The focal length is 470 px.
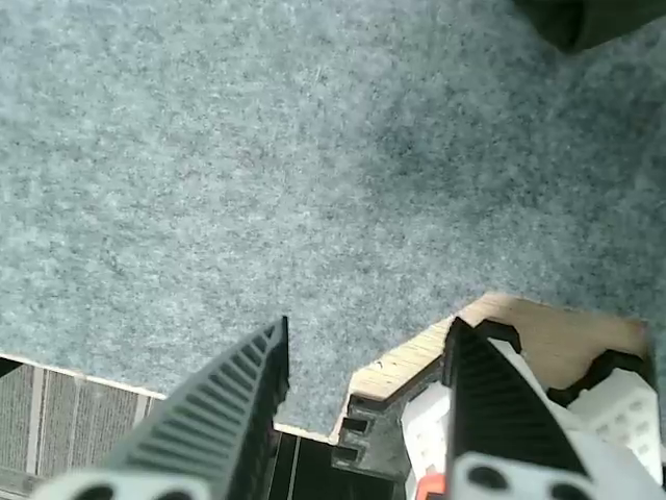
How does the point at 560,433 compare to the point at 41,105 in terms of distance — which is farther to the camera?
the point at 41,105

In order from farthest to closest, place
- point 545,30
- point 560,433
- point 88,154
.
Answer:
1. point 88,154
2. point 545,30
3. point 560,433

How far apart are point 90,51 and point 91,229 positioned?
0.067 meters

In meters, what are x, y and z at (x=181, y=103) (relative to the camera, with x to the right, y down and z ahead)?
(-0.054, -0.053, 0.170)

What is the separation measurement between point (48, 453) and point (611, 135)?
1.390 metres

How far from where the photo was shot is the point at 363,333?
0.200 m

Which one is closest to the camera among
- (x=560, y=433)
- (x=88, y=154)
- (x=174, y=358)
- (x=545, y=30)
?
(x=560, y=433)

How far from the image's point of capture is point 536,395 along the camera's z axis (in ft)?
0.311

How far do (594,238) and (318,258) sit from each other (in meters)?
0.106

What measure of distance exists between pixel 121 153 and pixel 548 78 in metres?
0.156

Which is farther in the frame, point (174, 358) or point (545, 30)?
point (174, 358)

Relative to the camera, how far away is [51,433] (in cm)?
114.6

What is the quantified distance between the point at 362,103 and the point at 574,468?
130mm

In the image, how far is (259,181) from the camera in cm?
17.9

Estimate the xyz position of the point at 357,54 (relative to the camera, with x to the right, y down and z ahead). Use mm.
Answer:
(9, -67, 162)

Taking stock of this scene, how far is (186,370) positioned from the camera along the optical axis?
0.211 metres

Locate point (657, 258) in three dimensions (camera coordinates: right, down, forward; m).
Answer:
(0.126, 0.003, 0.182)

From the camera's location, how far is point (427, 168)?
6.86 inches

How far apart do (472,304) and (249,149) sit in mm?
108

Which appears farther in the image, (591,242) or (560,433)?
(591,242)

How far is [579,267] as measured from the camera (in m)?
0.185

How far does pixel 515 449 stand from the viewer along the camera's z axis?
0.264 ft

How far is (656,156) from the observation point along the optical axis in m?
0.169
